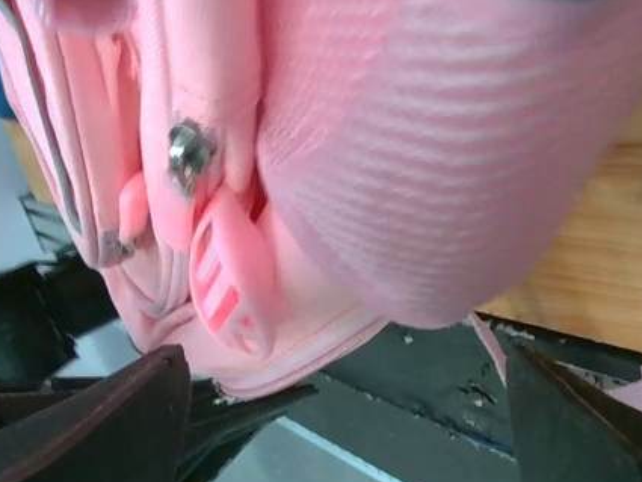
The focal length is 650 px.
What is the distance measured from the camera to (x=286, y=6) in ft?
0.39

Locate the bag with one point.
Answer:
(438, 150)

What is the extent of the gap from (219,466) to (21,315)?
10.95 inches

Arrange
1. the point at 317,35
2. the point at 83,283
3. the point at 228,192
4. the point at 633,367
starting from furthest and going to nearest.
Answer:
the point at 83,283 > the point at 633,367 > the point at 228,192 > the point at 317,35

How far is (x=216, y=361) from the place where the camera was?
8.00 inches

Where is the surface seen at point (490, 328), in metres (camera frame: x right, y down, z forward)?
(0.065, 0.034, 0.246)

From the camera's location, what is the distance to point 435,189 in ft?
0.33

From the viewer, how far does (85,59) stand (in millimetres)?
171

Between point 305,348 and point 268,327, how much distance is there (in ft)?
0.04

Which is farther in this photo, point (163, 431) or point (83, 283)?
point (83, 283)

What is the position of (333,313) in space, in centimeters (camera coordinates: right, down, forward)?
(0.3, 1.8, 15.8)

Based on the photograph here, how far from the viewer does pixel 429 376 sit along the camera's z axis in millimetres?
290

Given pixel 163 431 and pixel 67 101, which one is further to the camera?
pixel 67 101

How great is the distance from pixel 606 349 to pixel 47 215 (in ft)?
2.17

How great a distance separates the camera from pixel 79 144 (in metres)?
0.18

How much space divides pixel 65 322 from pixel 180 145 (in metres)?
0.41

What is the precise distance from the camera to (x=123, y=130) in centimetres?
18.7

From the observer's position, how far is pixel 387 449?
0.34m
